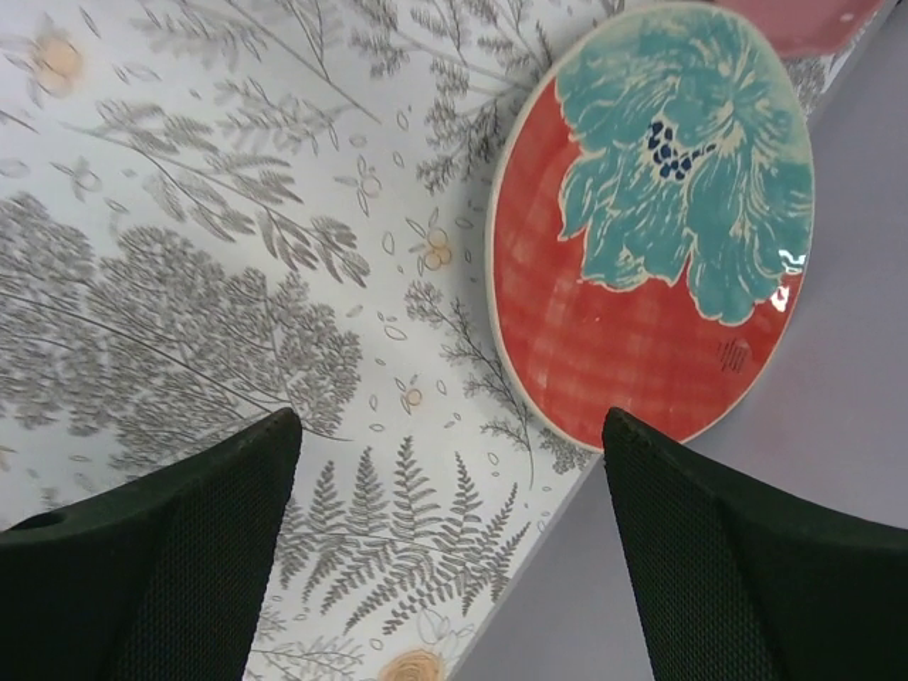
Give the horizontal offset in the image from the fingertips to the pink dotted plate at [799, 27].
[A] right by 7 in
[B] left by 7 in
[A]
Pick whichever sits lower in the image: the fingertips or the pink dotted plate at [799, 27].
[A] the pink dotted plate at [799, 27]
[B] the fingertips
[B]
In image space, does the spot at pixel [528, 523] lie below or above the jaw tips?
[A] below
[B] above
[A]
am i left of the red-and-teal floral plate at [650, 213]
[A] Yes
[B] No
[A]
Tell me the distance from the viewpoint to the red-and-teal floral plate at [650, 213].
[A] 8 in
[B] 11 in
[B]
